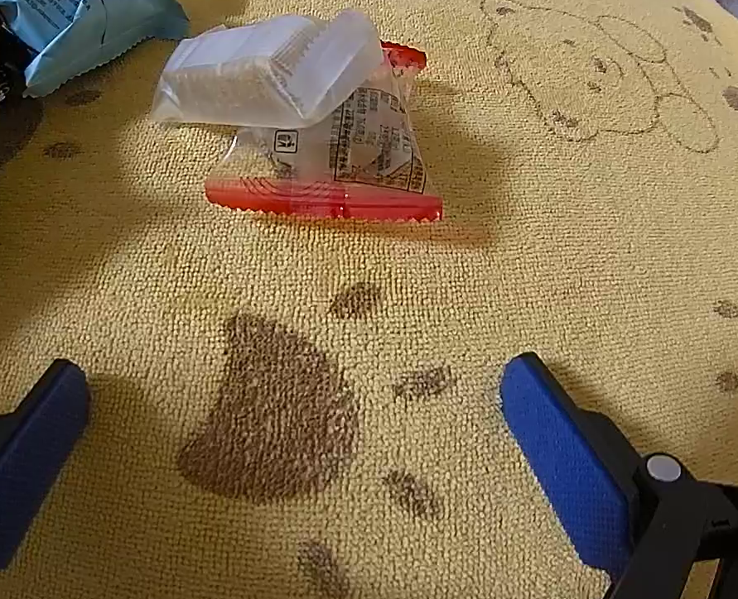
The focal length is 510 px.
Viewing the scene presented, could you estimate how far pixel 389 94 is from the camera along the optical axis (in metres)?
0.129

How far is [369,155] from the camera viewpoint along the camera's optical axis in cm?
12.3

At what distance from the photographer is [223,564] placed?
0.095 meters

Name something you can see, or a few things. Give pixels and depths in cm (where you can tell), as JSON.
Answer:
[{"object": "light blue bag", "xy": [50, 3], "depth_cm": 12.0}, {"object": "red-edged packet", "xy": [340, 160], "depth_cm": 12.3}, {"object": "clear tray pack", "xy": [273, 69]}]

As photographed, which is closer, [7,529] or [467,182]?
[7,529]

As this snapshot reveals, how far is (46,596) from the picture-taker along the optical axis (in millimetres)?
83

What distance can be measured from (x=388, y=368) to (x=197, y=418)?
46 mm

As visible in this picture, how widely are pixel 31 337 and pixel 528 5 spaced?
0.245 metres

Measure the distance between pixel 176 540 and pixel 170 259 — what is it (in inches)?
2.84

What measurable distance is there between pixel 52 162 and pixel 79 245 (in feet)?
0.126

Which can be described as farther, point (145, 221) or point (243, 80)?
point (145, 221)

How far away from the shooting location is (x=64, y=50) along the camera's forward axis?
0.126 metres

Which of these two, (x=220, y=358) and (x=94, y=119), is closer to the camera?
(x=220, y=358)

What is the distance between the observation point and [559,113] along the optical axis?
0.170 metres

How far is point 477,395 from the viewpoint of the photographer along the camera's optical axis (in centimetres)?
11.9

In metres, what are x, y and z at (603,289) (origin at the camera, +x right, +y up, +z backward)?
(0.068, 0.001, -0.136)

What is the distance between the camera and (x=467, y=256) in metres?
0.137

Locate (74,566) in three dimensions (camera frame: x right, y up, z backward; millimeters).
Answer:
(-61, -63, -88)
